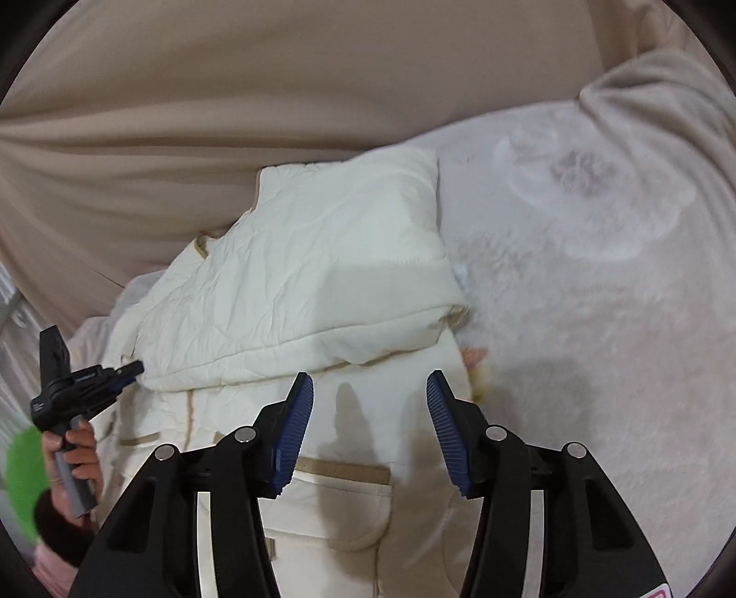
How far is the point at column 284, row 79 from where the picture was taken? 22.8 cm
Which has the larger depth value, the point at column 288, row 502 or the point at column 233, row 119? The point at column 233, row 119
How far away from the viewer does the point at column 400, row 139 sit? 30.6 cm
